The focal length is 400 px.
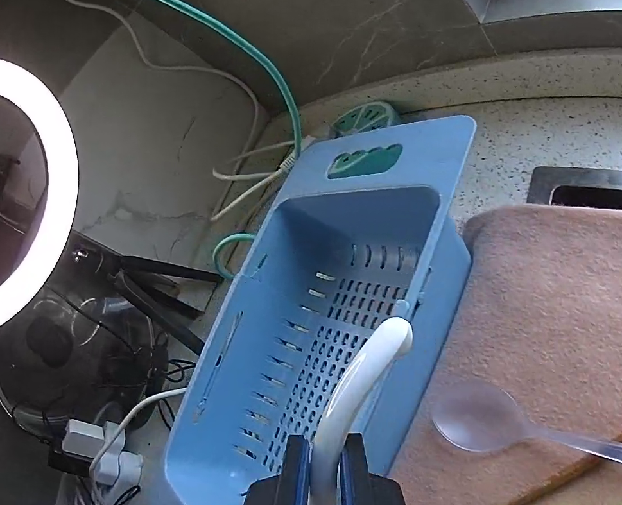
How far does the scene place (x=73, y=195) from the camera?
33.4cm

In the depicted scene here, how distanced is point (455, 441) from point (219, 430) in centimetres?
21.4

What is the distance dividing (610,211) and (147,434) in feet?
1.871

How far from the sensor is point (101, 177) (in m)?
0.436

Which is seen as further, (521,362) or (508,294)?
(508,294)

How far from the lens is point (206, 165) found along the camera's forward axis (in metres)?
0.529

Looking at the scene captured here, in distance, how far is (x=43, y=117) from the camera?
0.296 meters

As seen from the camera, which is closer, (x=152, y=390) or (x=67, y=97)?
(x=67, y=97)

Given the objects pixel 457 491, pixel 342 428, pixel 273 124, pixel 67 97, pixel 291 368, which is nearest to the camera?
pixel 342 428

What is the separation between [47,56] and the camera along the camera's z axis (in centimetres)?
37.0

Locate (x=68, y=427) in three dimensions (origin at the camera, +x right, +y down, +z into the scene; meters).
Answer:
(-0.325, 0.209, 0.413)

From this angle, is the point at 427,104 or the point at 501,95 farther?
the point at 427,104

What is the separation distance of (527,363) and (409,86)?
12.91 inches

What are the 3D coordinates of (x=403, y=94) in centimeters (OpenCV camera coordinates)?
(10.1, -18.4, 41.9)

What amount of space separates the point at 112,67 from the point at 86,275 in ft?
0.899

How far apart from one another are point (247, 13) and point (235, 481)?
0.496 meters

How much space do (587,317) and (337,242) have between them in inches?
9.10

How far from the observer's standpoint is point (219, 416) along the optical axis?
1.027 feet

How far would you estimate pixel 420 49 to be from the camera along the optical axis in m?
0.363

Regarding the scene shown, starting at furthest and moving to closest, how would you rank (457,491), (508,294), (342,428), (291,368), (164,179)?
(164,179)
(291,368)
(508,294)
(457,491)
(342,428)

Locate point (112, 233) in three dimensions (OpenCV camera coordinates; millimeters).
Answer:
(-244, -34, 450)

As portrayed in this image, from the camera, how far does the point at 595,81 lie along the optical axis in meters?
0.263

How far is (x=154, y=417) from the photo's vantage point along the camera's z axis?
485 millimetres
